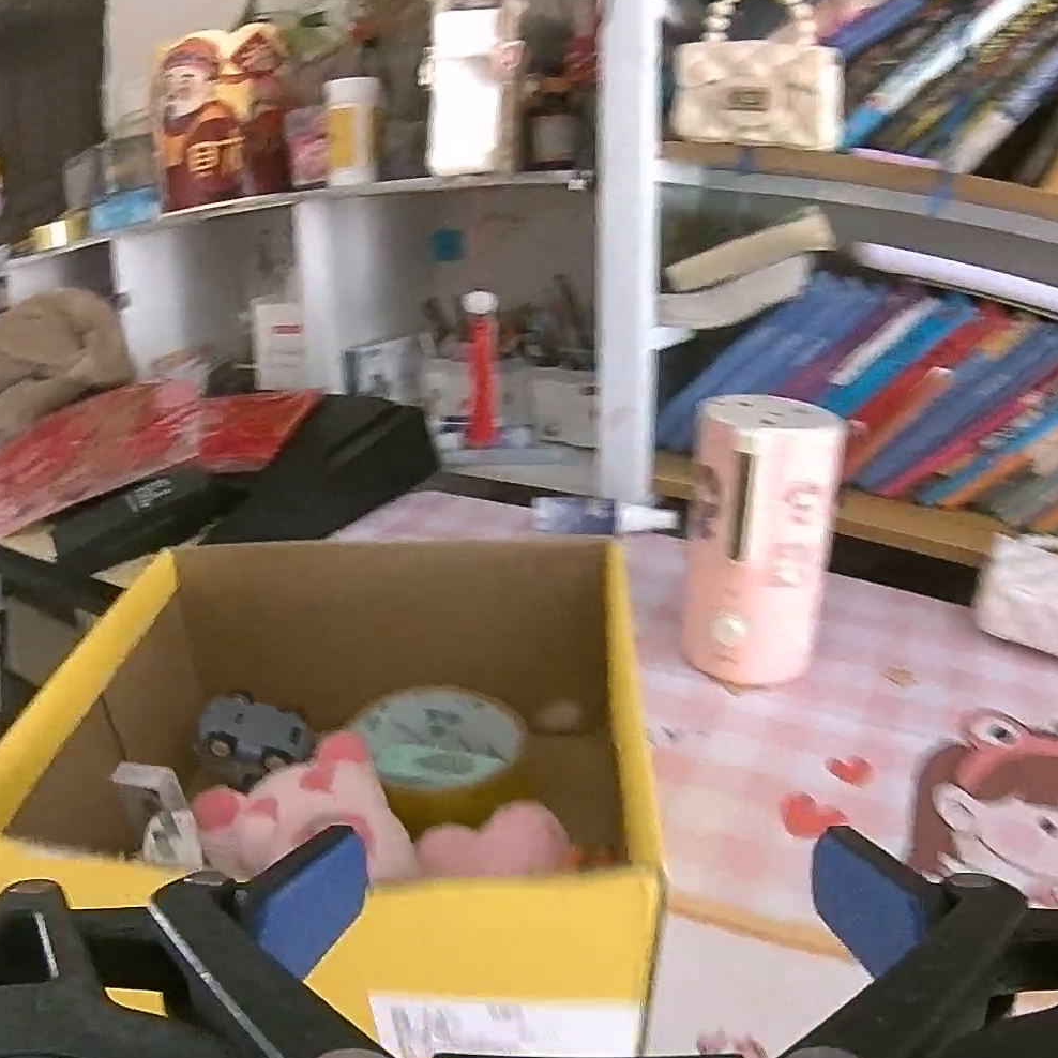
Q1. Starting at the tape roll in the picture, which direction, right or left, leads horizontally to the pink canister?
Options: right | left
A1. right

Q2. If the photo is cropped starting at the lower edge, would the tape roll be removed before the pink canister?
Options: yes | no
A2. yes

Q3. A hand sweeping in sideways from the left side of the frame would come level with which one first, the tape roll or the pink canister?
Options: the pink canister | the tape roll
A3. the tape roll

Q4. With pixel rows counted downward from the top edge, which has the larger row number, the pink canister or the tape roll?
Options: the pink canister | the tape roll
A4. the tape roll

